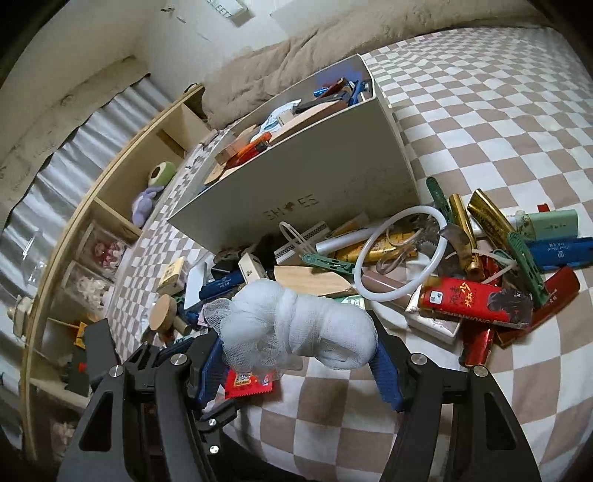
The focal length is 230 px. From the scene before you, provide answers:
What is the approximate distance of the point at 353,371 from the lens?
0.147 metres

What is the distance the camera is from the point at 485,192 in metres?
0.149

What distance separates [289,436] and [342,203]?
21.1 centimetres

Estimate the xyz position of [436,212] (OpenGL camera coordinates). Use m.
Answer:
(0.096, 0.030, -0.136)

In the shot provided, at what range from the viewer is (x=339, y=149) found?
15.9cm

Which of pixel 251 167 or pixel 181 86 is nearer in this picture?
pixel 251 167

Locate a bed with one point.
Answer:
(481, 122)

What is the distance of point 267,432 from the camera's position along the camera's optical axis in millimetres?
154

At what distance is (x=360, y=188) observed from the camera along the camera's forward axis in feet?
0.620

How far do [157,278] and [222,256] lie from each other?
267 millimetres

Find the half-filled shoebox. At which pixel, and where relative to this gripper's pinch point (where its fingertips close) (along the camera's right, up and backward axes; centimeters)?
(307, 178), offset (0.6, 10.3, -6.1)

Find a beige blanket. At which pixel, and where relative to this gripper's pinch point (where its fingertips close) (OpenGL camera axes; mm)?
[296, 62], offset (-10, 852, -589)

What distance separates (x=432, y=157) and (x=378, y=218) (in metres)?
0.103

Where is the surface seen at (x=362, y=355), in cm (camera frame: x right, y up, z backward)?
(2.7, -4.3, -8.8)

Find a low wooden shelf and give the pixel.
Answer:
[122, 174]

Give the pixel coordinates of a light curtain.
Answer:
(55,178)

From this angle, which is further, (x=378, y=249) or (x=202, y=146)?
(x=202, y=146)

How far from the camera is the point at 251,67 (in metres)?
0.778

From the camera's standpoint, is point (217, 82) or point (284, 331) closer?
point (284, 331)

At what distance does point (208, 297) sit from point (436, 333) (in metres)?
0.259

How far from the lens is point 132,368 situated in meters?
0.154

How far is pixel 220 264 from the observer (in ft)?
0.965
